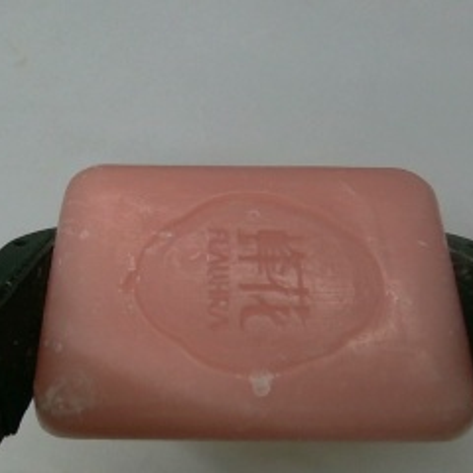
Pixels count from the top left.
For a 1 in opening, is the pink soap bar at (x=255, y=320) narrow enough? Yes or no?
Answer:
No.
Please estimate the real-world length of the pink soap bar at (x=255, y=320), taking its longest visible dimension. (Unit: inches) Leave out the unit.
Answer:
2.9
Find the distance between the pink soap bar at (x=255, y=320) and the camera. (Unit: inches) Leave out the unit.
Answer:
2.9
